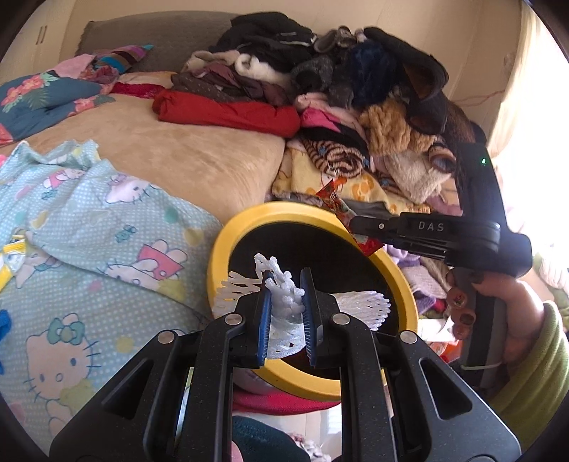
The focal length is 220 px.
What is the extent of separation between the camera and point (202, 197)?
1.086ft

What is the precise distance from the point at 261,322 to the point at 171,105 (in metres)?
0.724

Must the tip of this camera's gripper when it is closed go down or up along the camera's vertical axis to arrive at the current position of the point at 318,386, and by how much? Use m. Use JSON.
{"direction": "down", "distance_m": 0.089}

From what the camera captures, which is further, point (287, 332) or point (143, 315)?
point (143, 315)

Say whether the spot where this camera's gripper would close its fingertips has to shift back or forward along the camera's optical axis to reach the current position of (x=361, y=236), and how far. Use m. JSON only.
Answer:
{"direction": "forward", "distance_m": 0.086}

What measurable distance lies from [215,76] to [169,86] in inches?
18.30

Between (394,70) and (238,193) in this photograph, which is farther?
(394,70)

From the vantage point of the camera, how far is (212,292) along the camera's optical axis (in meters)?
0.172

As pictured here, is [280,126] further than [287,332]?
Yes

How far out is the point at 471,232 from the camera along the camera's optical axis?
4.31 inches

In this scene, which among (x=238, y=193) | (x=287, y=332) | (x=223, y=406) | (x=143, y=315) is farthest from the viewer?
(x=238, y=193)

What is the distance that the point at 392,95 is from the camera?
62.7 cm

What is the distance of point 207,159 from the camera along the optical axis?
0.432 metres

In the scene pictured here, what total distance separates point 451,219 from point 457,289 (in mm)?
67

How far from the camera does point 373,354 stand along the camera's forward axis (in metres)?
0.055

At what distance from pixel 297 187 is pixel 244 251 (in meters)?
0.530

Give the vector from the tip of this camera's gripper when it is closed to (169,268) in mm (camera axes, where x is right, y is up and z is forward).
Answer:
(-119, -9, 72)

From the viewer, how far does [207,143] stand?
1.660 ft

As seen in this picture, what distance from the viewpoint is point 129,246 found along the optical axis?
19.4 centimetres

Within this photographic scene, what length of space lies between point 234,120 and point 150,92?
61.4cm

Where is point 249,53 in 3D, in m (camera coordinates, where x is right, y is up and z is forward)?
(-0.141, 0.695, 0.670)

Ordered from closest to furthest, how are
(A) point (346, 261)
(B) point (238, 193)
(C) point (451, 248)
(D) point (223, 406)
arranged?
(D) point (223, 406)
(C) point (451, 248)
(A) point (346, 261)
(B) point (238, 193)

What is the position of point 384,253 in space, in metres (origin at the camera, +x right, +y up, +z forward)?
(0.161, -0.044, 0.323)

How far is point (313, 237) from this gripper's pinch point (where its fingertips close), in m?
0.223

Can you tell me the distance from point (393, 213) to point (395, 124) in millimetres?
342

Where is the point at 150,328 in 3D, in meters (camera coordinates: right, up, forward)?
(-0.120, -0.092, 0.153)

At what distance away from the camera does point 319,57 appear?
0.634m
